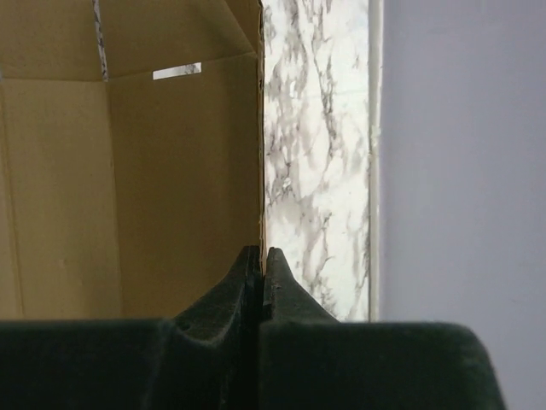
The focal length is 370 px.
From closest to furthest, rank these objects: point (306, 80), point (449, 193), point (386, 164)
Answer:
point (306, 80) → point (449, 193) → point (386, 164)

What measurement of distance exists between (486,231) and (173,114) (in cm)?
37.3

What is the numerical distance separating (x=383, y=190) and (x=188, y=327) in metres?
0.449

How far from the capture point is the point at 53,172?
0.614 feet

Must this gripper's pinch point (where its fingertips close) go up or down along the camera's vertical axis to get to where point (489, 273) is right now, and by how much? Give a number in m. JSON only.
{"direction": "down", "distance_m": 0.059}

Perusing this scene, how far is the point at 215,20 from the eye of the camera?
0.156m

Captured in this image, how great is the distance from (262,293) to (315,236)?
30.8 centimetres

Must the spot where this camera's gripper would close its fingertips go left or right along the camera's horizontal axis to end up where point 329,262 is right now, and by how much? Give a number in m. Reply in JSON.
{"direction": "right", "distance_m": 0.069}

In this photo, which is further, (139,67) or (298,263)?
(298,263)

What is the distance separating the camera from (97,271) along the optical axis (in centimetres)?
20.7

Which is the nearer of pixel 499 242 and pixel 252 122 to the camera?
pixel 252 122

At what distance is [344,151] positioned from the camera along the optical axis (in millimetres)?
413

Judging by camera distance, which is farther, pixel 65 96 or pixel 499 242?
pixel 499 242

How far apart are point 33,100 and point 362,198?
360mm

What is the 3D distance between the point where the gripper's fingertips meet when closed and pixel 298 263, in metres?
0.245

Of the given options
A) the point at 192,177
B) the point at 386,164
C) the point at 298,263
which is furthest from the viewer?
the point at 386,164

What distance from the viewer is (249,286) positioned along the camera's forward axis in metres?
0.099

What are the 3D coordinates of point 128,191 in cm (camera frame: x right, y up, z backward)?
(-7.9, 0.7, -20.4)

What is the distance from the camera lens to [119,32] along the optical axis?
0.184 metres

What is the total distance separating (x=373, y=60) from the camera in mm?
424

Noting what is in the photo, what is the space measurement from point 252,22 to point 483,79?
12.63 inches

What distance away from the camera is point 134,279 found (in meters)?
0.211

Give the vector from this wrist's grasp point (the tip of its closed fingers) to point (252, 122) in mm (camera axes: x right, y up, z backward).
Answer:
(-6, 55, -12)

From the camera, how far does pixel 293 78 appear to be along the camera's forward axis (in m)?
0.339

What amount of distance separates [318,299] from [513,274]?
0.215 meters

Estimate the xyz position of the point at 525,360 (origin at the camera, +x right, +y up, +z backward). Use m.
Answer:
(0.289, -0.177, -0.412)

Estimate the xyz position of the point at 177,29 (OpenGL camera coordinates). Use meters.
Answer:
(-0.043, 0.079, -0.168)
